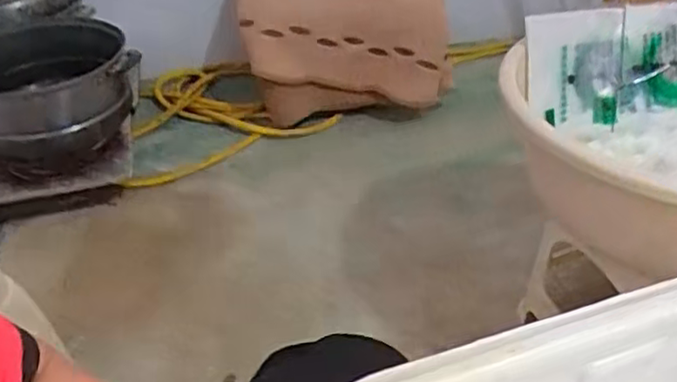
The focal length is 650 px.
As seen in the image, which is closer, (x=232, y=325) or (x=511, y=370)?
(x=511, y=370)

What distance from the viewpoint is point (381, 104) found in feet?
5.480

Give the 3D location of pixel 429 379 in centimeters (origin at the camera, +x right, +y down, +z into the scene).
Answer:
(5.9, 12.1, 42.0)

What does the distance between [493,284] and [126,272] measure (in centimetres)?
70.7

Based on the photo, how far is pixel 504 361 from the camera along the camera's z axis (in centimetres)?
42.5

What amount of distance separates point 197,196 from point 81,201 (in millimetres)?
235

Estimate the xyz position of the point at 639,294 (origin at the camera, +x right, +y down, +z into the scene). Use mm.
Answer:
(210, 72, 445)

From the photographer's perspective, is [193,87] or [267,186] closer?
[267,186]

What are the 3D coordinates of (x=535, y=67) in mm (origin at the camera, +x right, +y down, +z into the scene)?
(261, -163, 839)

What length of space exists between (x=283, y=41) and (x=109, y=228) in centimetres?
60.1

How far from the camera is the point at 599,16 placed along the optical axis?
0.875m

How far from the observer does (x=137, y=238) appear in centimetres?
132.2

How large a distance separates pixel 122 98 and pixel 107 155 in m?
0.125

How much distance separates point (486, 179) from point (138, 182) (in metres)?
0.735

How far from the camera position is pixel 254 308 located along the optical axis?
1239mm

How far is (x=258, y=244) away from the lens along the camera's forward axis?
1.265 meters

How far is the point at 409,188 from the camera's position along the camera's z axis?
140.7cm

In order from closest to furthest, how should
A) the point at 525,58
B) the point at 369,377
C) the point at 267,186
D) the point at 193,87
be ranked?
the point at 369,377 < the point at 525,58 < the point at 267,186 < the point at 193,87

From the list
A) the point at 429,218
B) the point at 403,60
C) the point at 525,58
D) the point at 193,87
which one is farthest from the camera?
the point at 193,87

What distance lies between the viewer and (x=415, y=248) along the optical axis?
1251 mm

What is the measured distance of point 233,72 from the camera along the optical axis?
1.867 metres

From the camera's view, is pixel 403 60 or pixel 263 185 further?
pixel 403 60

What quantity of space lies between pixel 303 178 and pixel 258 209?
0.375 feet
